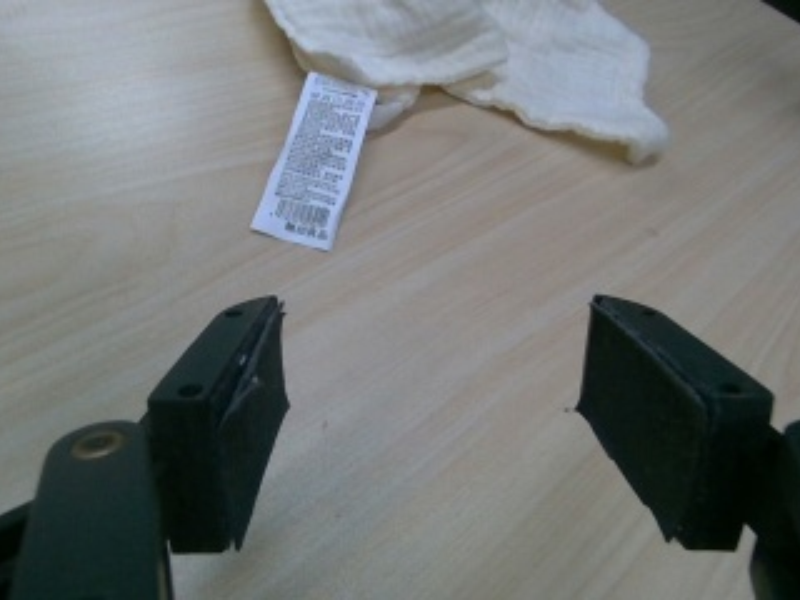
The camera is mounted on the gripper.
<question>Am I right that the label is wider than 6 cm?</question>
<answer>no</answer>
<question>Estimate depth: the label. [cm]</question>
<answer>approx. 20.7 cm</answer>
